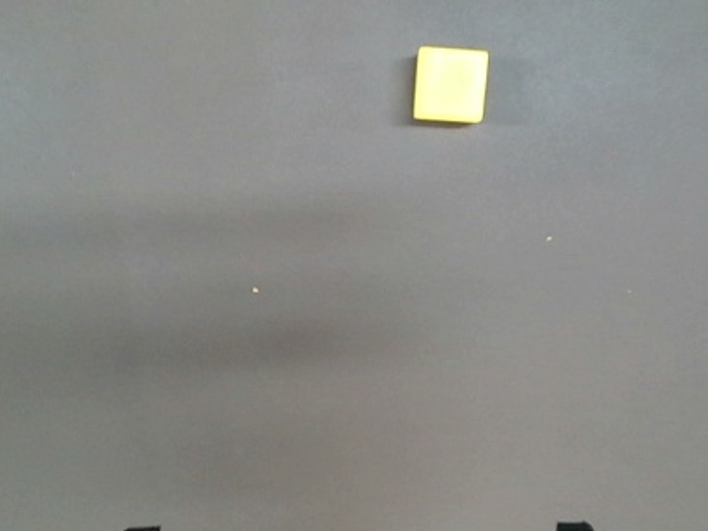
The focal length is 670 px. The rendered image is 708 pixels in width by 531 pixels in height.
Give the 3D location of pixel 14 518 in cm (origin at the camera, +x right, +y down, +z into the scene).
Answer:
(-31.2, 23.4, 62.9)

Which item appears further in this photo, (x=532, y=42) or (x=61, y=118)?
(x=61, y=118)

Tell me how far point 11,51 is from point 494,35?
1.225 ft

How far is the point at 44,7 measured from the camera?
53.5 cm

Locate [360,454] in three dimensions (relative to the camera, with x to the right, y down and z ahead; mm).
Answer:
(7, 167, 588)

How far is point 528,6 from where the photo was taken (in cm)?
50.5

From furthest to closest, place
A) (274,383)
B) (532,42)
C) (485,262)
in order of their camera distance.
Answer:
(274,383)
(485,262)
(532,42)

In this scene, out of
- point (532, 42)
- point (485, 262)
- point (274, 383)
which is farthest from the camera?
point (274, 383)

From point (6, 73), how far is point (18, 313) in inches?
7.71

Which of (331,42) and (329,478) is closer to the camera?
(331,42)

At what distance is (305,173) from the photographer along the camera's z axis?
0.544 meters

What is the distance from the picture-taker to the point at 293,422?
0.587 metres

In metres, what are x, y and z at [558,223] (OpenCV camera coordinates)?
(0.166, -0.034, 0.534)

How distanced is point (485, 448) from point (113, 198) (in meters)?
0.379

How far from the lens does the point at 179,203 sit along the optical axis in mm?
557

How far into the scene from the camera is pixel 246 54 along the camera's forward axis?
1.736 ft

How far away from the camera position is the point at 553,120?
52.0cm

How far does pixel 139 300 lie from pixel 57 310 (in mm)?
71

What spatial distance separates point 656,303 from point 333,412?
29.0 cm

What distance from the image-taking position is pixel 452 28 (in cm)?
51.3

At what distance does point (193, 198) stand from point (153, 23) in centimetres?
13.5

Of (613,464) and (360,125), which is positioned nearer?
(360,125)

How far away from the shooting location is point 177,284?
22.46 inches
